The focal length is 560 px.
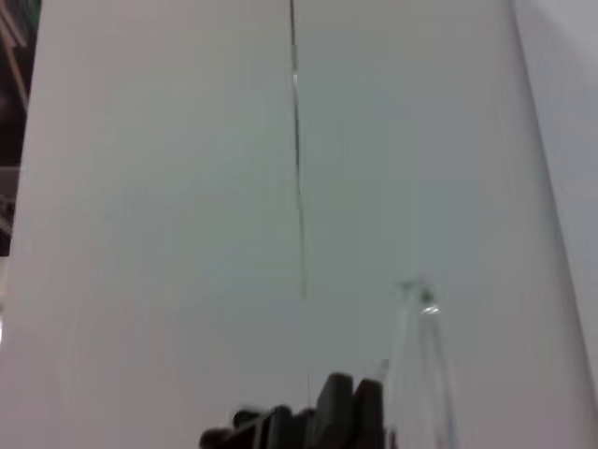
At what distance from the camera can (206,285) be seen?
801mm

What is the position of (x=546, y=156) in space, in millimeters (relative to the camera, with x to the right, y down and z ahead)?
(369, -106, 874)

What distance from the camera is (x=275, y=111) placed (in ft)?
2.877

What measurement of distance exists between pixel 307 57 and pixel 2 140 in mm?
1902

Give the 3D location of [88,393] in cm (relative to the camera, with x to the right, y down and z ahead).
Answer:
(-28.5, 22.0, 75.1)

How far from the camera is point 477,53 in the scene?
913 mm

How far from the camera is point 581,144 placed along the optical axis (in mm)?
779

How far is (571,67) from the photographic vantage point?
2.561 ft

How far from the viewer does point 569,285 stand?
83.2 centimetres

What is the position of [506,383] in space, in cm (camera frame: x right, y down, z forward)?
(27.7, 21.7, 78.4)

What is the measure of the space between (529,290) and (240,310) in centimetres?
41.7

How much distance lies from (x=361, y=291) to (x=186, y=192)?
0.970 ft

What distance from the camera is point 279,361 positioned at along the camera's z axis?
0.772m

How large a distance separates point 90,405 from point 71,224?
256 mm

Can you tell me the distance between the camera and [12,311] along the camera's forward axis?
784 mm

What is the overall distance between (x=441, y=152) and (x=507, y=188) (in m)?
0.113

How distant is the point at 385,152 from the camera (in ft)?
2.842

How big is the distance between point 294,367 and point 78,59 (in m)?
0.582
